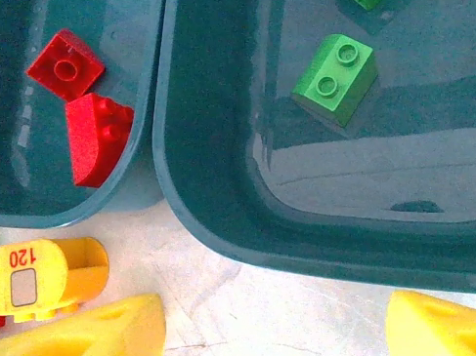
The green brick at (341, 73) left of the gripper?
Nope
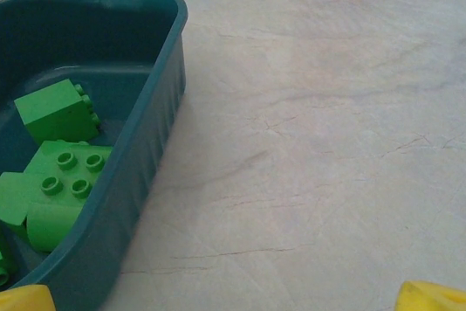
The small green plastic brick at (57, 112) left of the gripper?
Yep
